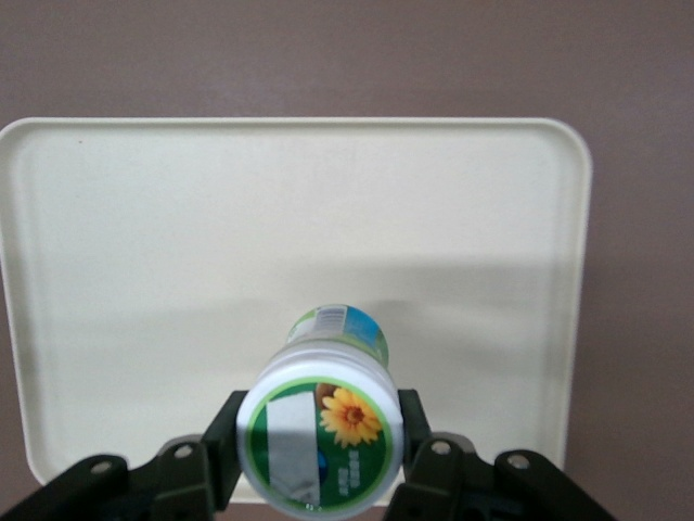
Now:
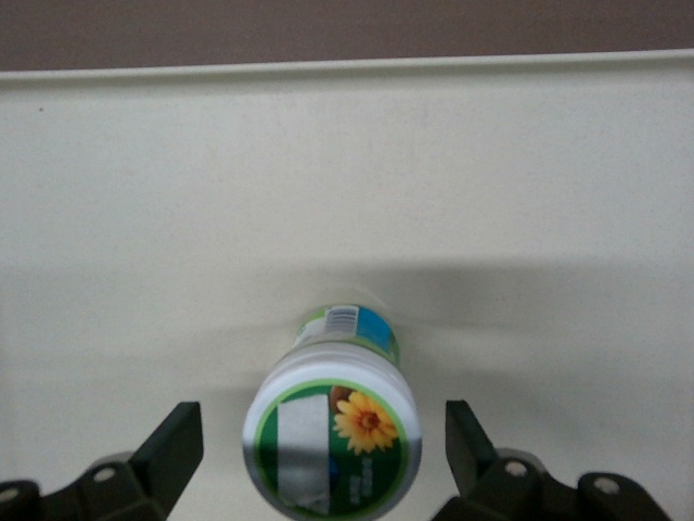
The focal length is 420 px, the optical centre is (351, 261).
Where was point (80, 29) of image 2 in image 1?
[110, 86]
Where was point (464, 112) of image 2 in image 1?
[381, 153]
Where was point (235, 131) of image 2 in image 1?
[220, 162]
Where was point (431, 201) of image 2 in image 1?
[357, 214]
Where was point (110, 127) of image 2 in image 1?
[130, 156]
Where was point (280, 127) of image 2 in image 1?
[252, 160]
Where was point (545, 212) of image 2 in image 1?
[437, 224]
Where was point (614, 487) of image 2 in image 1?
on the gripper
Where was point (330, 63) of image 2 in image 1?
[287, 117]
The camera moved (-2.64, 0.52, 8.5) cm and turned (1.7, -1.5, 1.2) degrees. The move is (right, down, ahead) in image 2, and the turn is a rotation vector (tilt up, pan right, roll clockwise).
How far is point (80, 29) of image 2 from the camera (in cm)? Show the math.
In image 1: (110, 86)
Lens distortion: small
With the camera's turn undone = (110, 86) rotated by (-1.7, 1.5, -1.2) degrees = (124, 108)
Parallax in y = 108 − 29 = 79 px
Pixels from centre = 108 − 261 = -153 px
Depth = (focal length × move down − pixels from centre × move ahead) / parallax = (420 × 0.52 − (-153) × 8.5) / 79 = (218.4 − (-1300.5)) / 79 = 1518.9 / 79 = 19.2 cm
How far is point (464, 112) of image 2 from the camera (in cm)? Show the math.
In image 1: (381, 153)
Lens distortion: small
With the camera's turn undone = (381, 153) rotated by (-1.7, 1.5, -1.2) degrees = (390, 165)
Parallax in x = 390 − 464 = -74 px
Pixels from centre = 390 − 351 = 39 px
Depth = (focal length × move right − pixels from centre × move ahead) / parallax = (420 × (-2.64) − 39 × 8.5) / (-74) = (-1108.8 − 331.5) / (-74) = -1440.3 / (-74) = 19.5 cm
